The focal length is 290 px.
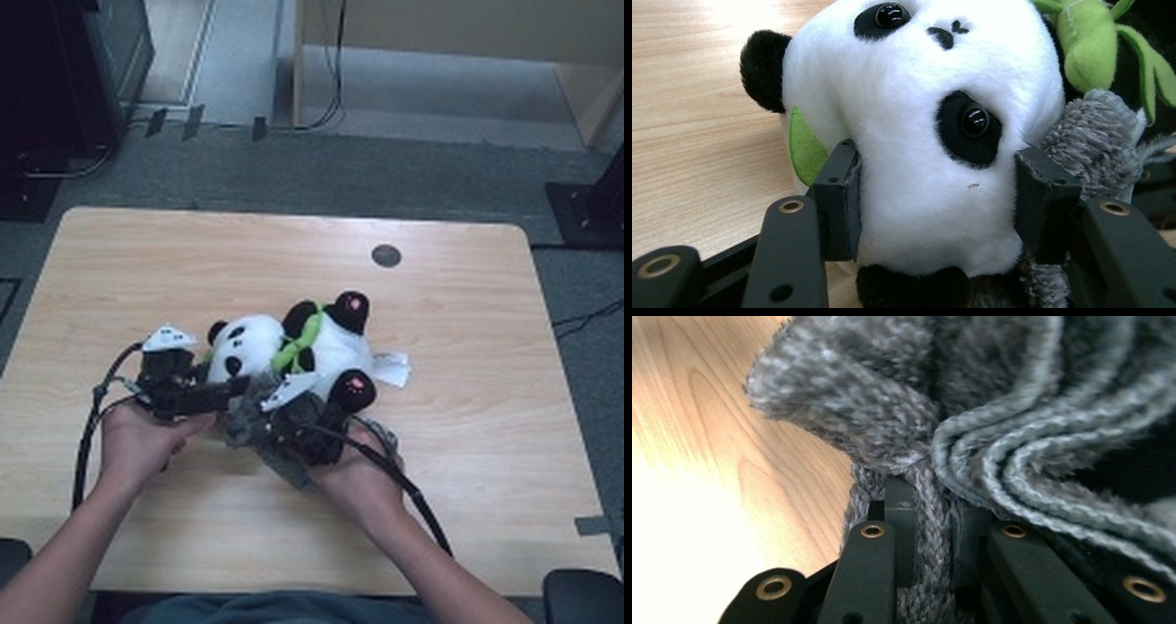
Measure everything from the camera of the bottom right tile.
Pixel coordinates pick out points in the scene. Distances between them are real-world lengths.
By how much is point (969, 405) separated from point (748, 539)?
104 mm

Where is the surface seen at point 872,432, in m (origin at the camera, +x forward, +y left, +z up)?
(0.079, 0.009, 0.010)

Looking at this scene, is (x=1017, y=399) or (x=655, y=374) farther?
(x=655, y=374)

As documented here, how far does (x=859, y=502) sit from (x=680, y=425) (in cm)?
10.2

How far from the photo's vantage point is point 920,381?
0.079 meters

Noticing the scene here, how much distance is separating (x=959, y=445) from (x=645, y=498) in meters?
0.138

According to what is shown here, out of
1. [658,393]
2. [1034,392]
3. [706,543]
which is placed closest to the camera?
[1034,392]

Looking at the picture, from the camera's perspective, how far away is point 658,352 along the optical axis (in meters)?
0.147

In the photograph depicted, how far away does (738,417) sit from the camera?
136 millimetres

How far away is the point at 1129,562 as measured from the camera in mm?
62

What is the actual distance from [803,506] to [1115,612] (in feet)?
0.356

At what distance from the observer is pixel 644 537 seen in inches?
4.74

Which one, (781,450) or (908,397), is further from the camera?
(781,450)

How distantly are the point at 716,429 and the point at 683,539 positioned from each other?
2.00 inches

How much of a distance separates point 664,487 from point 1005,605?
0.145 m

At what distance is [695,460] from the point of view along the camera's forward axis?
0.130 meters

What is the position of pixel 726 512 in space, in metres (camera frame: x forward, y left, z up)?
(0.123, 0.076, -0.018)

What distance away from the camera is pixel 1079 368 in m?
0.061

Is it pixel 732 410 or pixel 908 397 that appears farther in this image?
pixel 732 410

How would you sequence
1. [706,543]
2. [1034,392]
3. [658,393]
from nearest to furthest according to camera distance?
[1034,392] < [706,543] < [658,393]

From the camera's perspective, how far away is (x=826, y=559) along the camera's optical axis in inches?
4.61

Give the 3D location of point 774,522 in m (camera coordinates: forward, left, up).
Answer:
(0.122, 0.055, -0.022)

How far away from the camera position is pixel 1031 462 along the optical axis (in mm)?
69
